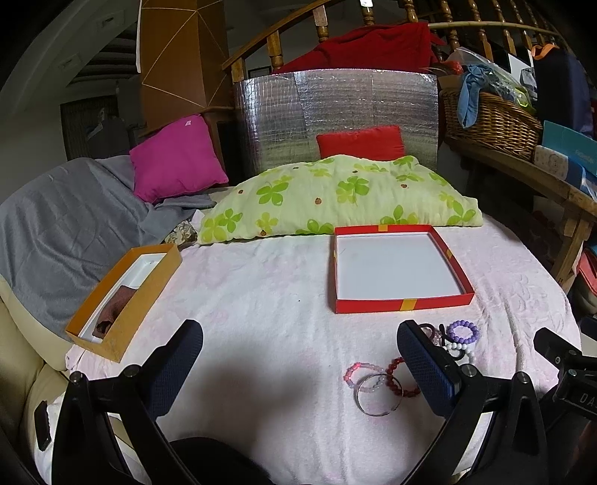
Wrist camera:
> Does the spot at (x=261, y=298) or point (x=235, y=211) sit farther from the camera?
point (x=235, y=211)
> What's the distance to point (x=121, y=365) from the camera position, in millimetres? Roughly is fine. Write numbers in words.
three hundred fourteen millimetres
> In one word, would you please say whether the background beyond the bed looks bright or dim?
Dim
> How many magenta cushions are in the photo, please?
One
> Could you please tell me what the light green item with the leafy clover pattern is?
A pillow
> Does point (x=355, y=366) or the orange open box at (x=123, y=298) sit farther from the camera?
the orange open box at (x=123, y=298)
